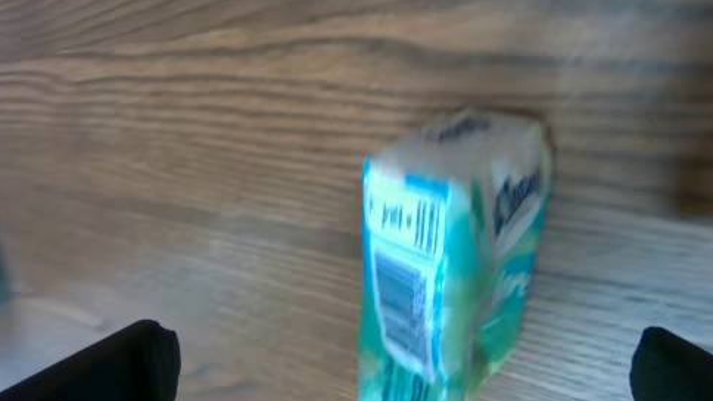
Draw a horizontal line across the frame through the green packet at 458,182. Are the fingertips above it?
No.

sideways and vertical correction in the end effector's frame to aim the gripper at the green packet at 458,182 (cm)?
Go 1.2 centimeters to the right and 3.3 centimeters up.

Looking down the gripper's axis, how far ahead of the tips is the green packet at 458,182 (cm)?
Something like 1.0 centimeters.

